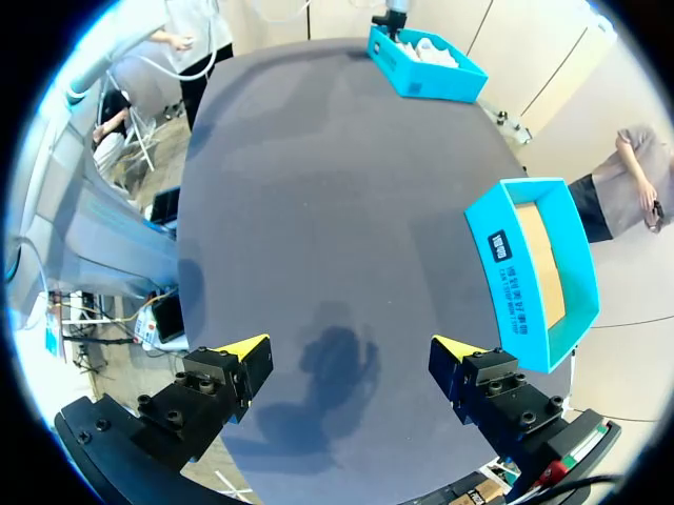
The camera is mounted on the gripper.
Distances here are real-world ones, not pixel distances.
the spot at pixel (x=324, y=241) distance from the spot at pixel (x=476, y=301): 33 centimeters
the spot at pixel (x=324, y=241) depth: 41 centimeters
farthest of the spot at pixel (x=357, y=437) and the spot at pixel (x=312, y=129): The spot at pixel (x=312, y=129)
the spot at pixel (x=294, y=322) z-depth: 37 centimeters
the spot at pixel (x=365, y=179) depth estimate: 45 centimeters
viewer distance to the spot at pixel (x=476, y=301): 40 centimeters
